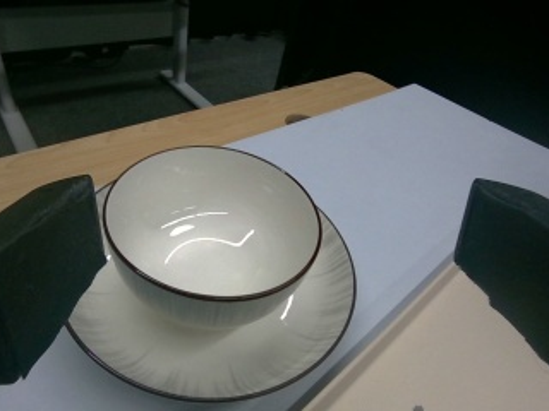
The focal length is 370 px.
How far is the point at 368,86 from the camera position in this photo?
2.004ft

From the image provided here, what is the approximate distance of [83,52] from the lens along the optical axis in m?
1.764

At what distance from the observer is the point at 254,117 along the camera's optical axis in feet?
1.520

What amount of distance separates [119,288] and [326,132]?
0.300 metres

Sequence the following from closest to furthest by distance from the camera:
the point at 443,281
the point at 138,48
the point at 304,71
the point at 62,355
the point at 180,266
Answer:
the point at 62,355 → the point at 180,266 → the point at 443,281 → the point at 304,71 → the point at 138,48

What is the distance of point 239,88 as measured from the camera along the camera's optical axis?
1.817 meters

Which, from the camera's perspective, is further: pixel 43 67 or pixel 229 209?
pixel 43 67

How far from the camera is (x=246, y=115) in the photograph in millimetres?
465

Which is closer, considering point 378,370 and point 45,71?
point 378,370

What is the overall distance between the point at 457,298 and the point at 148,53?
2109 millimetres

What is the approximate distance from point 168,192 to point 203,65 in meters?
1.877

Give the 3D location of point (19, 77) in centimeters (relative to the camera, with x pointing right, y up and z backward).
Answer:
(-111.5, 56.0, -154.6)

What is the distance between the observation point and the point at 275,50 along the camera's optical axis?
2.333 metres

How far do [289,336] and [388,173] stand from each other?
0.773 feet

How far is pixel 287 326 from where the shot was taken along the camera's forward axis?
8.92 inches

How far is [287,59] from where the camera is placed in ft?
4.482

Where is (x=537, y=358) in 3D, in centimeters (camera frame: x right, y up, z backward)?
(17.4, -10.2, -25.5)

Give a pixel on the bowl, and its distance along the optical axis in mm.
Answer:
[211, 226], 258 mm
